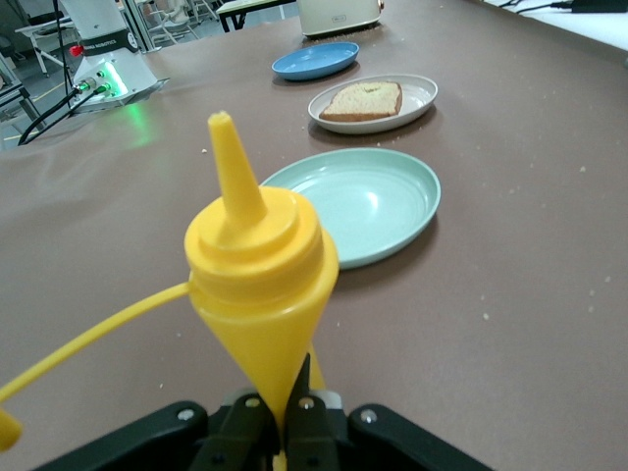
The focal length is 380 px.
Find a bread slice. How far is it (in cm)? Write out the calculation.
Location: (363, 100)
Opposite edges: (330, 103), (402, 99)
Apparent span = sqrt((402 - 330)^2 + (103 - 99)^2) = 72 px
True span ≈ 10.9 cm
Depth = focal length * true span / apparent span = 380 * 10.9 / 72 = 57.5 cm
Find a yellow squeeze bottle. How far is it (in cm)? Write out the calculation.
Location: (262, 257)
Opposite edges: (195, 309), (318, 222)
Apparent span = sqrt((318 - 195)^2 + (309 - 222)^2) = 151 px
True span ≈ 3.9 cm
Depth = focal length * true span / apparent span = 380 * 3.9 / 151 = 9.8 cm
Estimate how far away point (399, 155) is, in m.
0.423
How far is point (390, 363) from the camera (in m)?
0.257
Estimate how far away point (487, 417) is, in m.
0.218
